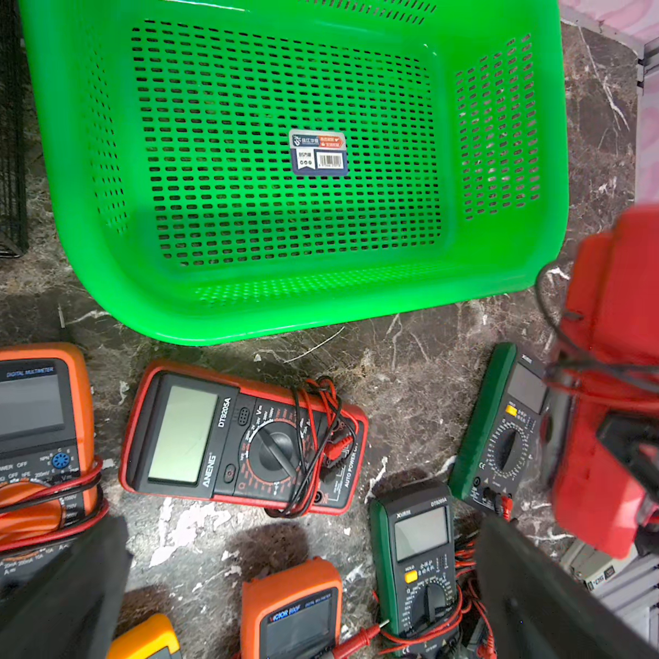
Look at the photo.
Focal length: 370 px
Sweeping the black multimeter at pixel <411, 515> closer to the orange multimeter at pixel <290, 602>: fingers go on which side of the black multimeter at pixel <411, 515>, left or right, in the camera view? right
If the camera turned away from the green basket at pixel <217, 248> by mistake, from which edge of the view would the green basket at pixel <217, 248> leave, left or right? left
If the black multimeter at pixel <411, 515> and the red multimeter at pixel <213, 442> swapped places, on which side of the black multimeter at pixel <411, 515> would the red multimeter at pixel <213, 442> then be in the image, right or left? right
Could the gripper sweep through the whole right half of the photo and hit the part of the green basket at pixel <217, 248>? no
